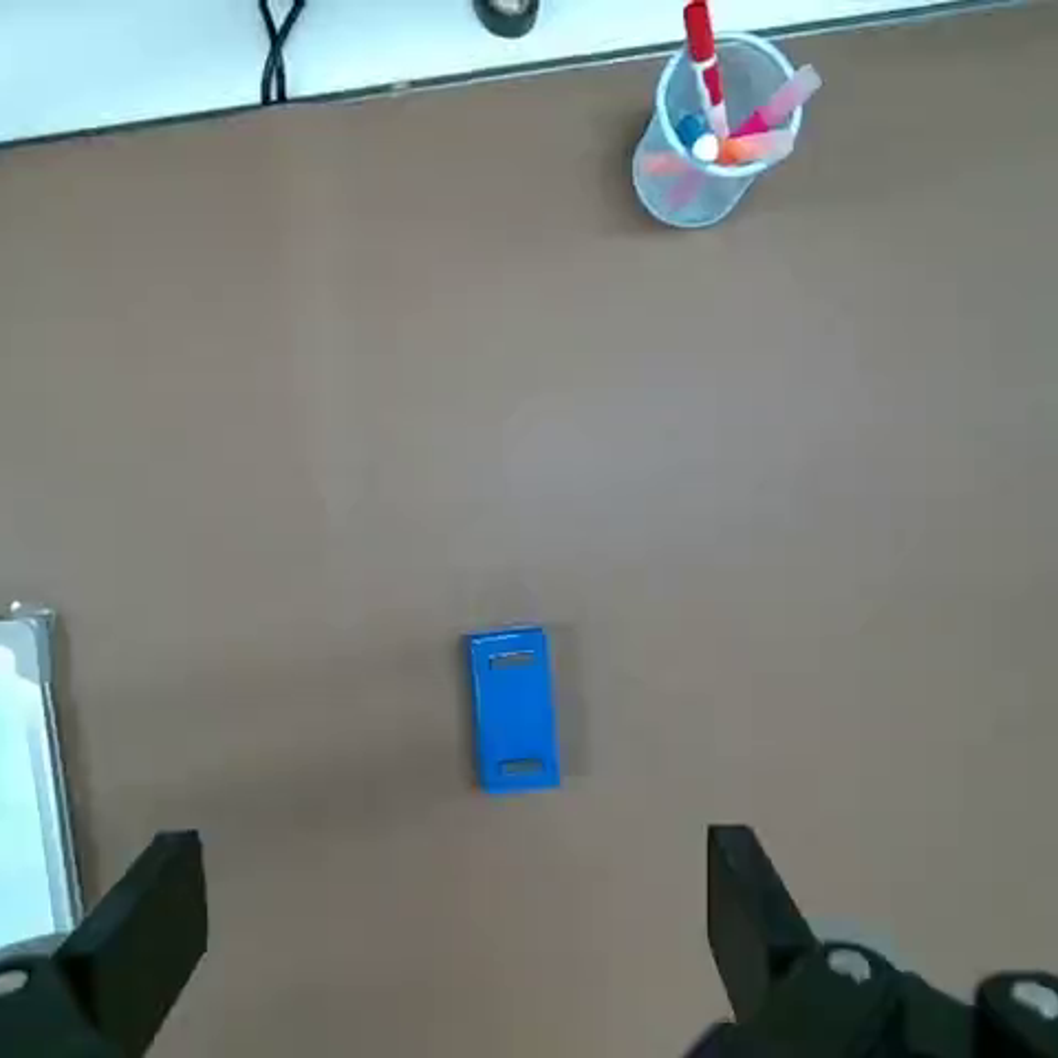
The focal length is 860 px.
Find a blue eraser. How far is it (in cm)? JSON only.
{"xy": [510, 662], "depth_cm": 57.0}
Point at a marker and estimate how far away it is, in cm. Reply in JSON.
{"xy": [715, 109], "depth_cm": 53.0}
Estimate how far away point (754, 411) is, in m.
0.611
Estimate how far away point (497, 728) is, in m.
0.572
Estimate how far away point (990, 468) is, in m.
0.614
